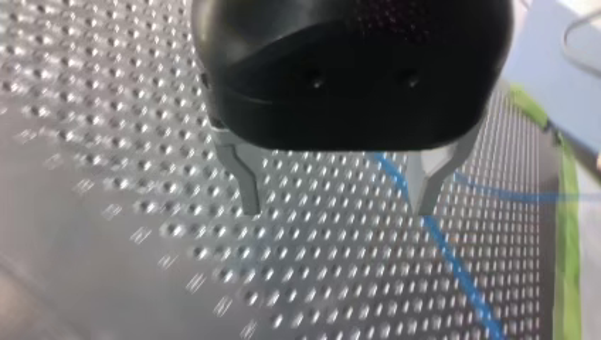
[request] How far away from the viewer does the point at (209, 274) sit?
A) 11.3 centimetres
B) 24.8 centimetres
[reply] B
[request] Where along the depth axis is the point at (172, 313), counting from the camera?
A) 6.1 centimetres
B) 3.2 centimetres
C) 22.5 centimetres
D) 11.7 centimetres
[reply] C
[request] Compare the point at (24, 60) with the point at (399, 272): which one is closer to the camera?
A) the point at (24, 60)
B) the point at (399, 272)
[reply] A
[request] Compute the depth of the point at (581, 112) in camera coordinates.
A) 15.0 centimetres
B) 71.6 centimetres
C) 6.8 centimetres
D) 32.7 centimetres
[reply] B
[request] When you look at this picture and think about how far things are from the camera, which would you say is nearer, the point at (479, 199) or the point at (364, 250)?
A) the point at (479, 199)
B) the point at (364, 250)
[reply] B
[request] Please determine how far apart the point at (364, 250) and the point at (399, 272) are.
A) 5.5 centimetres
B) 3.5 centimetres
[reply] B
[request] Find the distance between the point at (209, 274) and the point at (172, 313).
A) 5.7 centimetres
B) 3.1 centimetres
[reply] B
